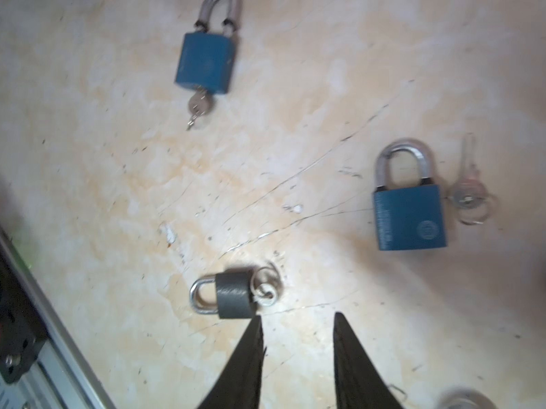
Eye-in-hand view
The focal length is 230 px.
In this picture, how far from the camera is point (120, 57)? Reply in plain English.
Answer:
The depth at point (120, 57) is 24.2 centimeters.
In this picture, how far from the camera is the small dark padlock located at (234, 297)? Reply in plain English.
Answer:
The depth at the small dark padlock located at (234, 297) is 17.1 centimeters.
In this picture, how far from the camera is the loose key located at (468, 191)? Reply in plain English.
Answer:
The depth at the loose key located at (468, 191) is 12.5 centimeters.
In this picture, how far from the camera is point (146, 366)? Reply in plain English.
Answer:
The depth at point (146, 366) is 21.9 centimeters.
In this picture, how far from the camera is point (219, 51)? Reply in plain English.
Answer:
The depth at point (219, 51) is 18.1 centimeters.
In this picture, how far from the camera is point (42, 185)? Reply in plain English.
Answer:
The depth at point (42, 185) is 28.3 centimeters.
